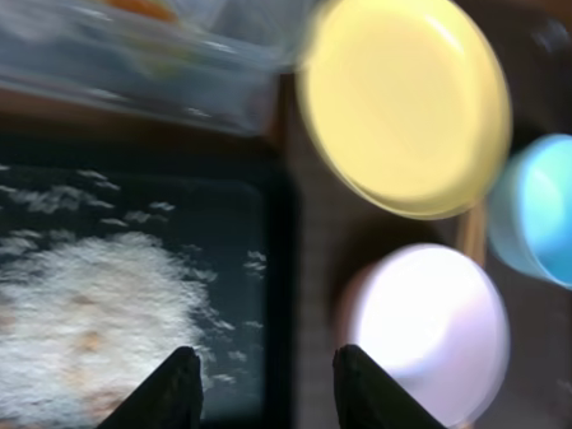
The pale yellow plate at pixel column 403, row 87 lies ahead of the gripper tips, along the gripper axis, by 0.276 m.
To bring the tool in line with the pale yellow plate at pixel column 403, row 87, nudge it right.
